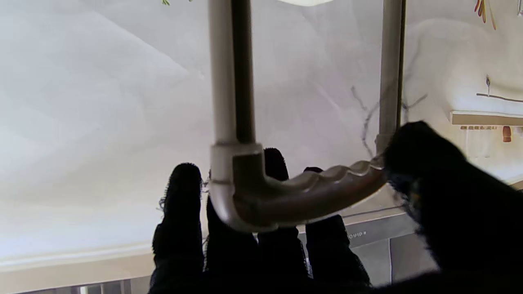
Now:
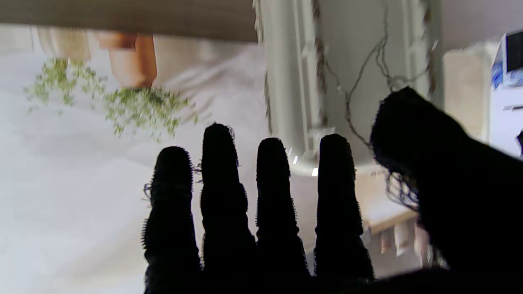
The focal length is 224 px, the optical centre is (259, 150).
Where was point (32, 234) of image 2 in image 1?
out of view
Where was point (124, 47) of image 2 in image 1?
out of view
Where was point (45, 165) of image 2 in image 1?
out of view
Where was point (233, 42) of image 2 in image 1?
out of view
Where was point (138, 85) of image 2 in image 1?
out of view
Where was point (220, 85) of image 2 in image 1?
out of view
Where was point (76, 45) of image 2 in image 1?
out of view
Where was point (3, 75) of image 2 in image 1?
out of view
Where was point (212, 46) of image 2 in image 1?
out of view
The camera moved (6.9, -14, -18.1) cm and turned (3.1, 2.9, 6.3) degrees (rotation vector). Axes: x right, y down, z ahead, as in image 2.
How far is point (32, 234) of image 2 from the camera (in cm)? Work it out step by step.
Match in image 1: out of view, so can't triangulate
Depth by eye ≈ 40.6 cm
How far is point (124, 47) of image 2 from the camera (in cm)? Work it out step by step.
Match in image 1: out of view, so can't triangulate
Depth by eye ≈ 49.3 cm
